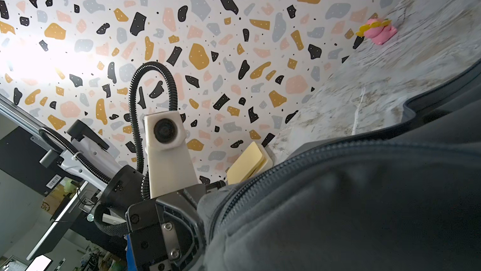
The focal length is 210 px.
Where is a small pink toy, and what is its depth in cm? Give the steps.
Pixel: (379, 30)
Edges: (367, 20), (386, 41)
Size in pixels = √((386 - 367)² + (41 - 20)²) = 28 px
Physical size ≈ 5.8 cm
Distance = focal length · physical size / size in pixels = 210 · 5.8 / 28 = 43.5 cm
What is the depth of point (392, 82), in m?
0.358
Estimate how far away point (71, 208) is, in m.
0.823
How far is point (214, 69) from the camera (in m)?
0.628
